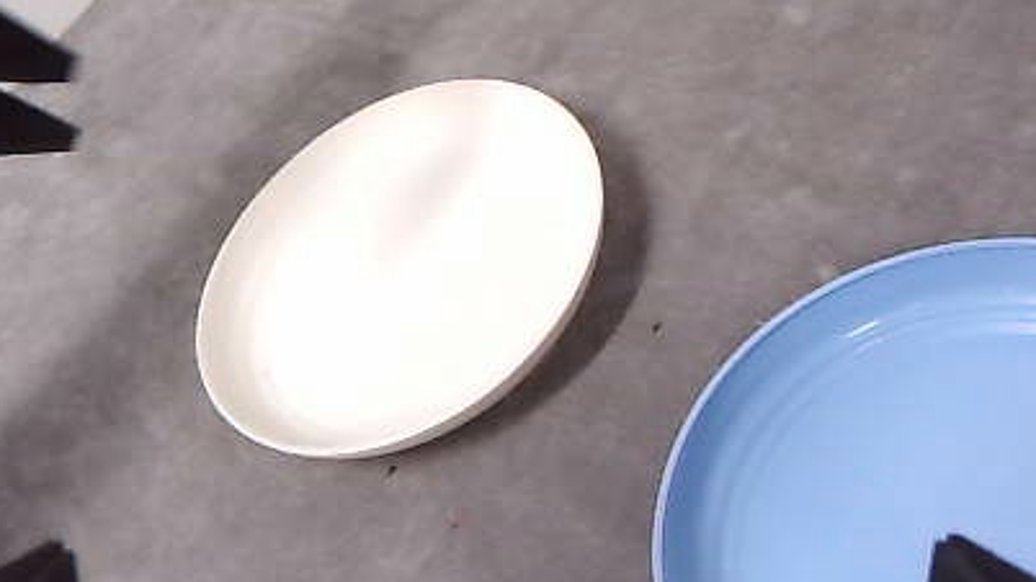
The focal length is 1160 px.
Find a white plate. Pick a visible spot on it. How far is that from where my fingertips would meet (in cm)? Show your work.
Where the fingertips would meet: at (511, 576), depth ≈ 12.3 cm
White plate: at (405, 269), depth ≈ 52.5 cm
Forward = object depth − fingertip depth = 52.5 − 12.3 = 40.2 cm
Right of the fingertips ≈ -4.5 cm
Down from the fingertips ≈ -4.3 cm
Straight-line distance = √(forward² + right² + down²) = √(40.2² + (-4.5)² + (-4.3)²) = 40.7 cm
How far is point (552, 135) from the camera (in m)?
0.503
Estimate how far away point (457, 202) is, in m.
0.533
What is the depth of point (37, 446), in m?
0.569
